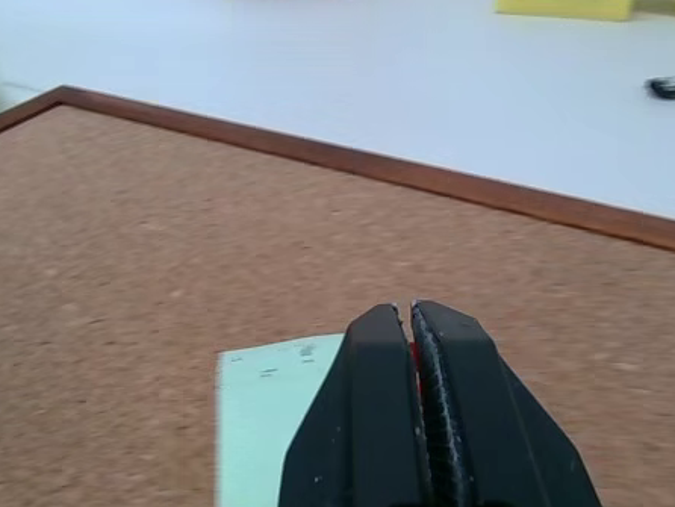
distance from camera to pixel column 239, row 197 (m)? 0.251 m
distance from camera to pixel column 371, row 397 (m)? 0.070 m
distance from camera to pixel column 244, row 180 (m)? 0.262 m
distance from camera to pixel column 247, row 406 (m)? 0.162 m
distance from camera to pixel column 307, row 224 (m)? 0.232 m
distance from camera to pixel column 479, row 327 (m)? 0.086 m
